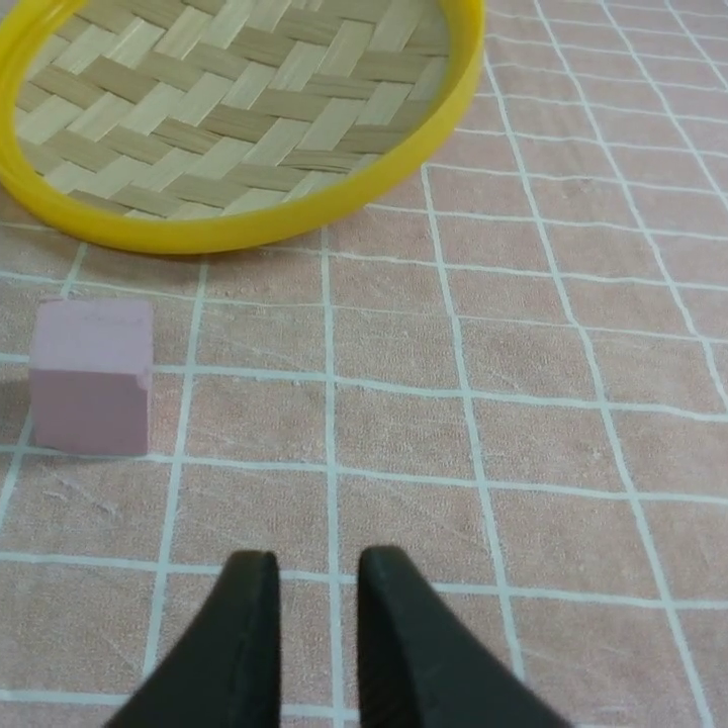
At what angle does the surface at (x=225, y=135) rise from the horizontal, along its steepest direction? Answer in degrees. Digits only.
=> 16
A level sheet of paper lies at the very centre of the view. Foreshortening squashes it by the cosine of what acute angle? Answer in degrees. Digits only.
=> 49
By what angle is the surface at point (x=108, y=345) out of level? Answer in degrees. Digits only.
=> 1
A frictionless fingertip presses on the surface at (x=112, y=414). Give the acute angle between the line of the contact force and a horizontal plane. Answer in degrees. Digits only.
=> 1
